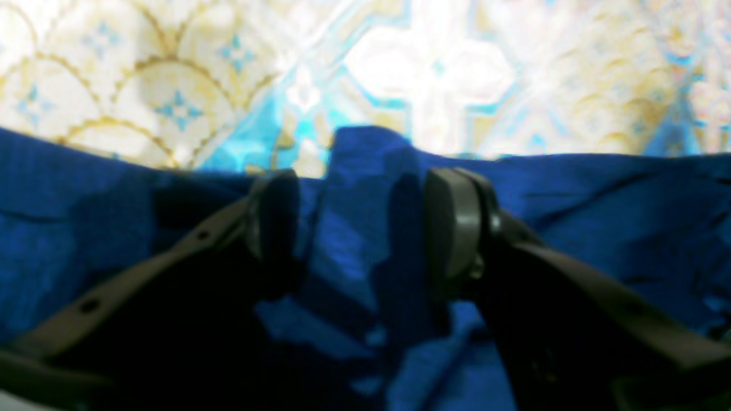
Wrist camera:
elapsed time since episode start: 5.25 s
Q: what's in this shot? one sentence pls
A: Two dark gripper fingers are at a bunched-up piece of dark blue fabric lying on a surface with an ornate tile-like pattern.
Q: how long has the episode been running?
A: The episode has been running for 5.25 s.
Q: In this image, is pixel (569, 228) over 20 cm away from the camera? (yes/no)
A: no
Q: closer one? the point at pixel (571, 228) / pixel (167, 134)
A: pixel (167, 134)
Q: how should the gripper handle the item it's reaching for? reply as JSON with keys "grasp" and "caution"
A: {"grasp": "pinch the raised fold between the two fingers", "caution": "lift slowly so the cloth doesn't slip out or snag"}
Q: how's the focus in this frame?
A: Soft and blurry overall
